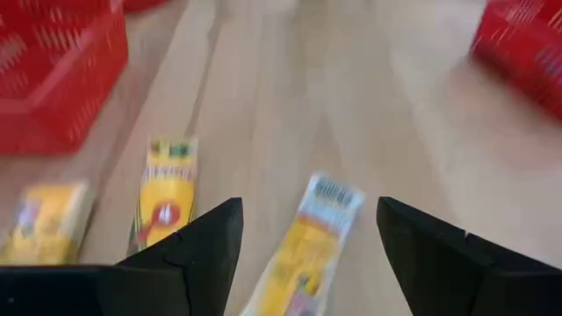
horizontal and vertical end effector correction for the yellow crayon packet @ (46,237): Left 13.1 centimetres, then down 3.2 centimetres.
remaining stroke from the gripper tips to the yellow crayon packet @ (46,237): 2.5 centimetres.
